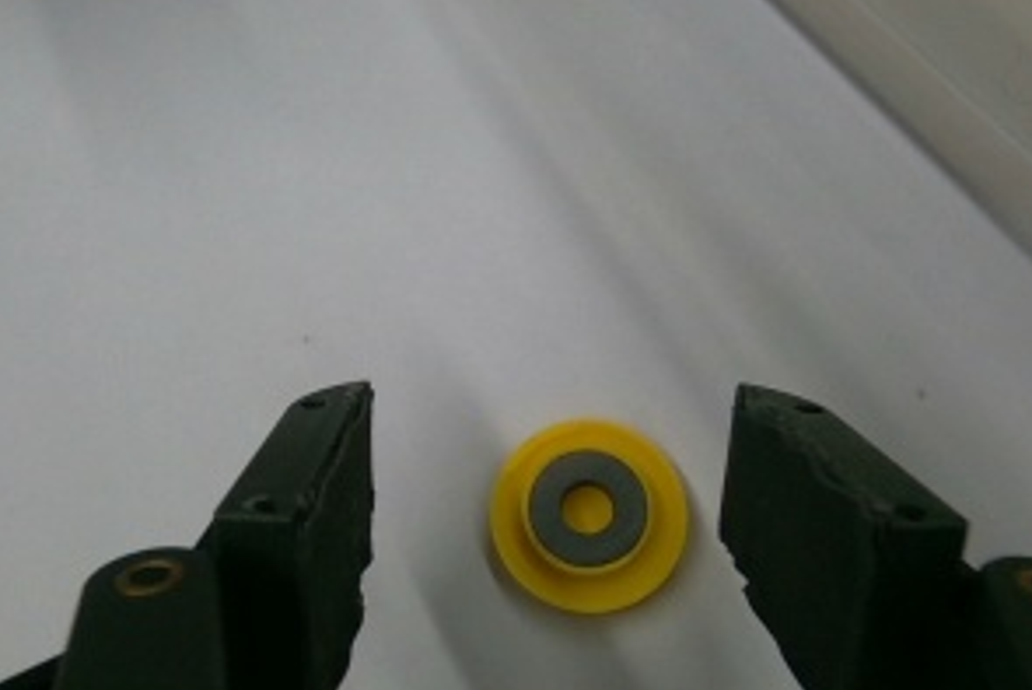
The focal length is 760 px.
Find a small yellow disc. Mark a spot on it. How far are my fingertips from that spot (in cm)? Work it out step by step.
Where the fingertips would meet: pixel (534, 425), depth ≈ 11.2 cm
Small yellow disc: pixel (592, 590), depth ≈ 11.2 cm
Ahead = object depth - fingertip depth = 11.2 - 11.2 = 0.0 cm
Right of the fingertips ≈ 0.9 cm
Down from the fingertips ≈ 2.4 cm
Straight-line distance = √(ahead² + right² + down²) = √(0.0² + 0.9² + 2.4²) = 2.6 cm
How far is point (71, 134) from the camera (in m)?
0.17
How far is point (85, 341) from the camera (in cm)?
14.6
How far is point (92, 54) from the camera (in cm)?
17.5
